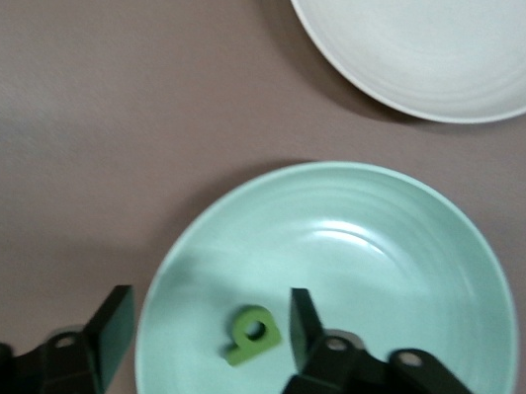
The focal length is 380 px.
* **the green plate at (x=409, y=225) distance (gripper tips) (centimeters):** 12.1
